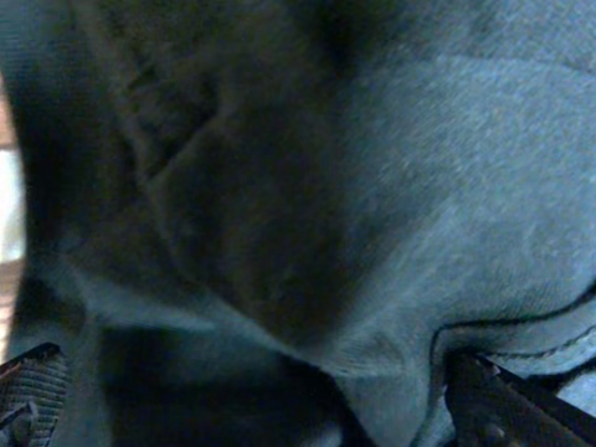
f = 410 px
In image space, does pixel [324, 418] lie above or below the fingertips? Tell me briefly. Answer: In the picture, pixel [324, 418] is below the fingertips.
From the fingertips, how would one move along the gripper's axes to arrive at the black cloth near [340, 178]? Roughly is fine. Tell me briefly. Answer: Head 2 cm to the right, 5 cm up and 0 cm forward.
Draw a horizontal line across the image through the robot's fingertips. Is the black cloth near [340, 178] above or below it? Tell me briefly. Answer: The black cloth near [340, 178] appears above the robot's fingertips in the image.
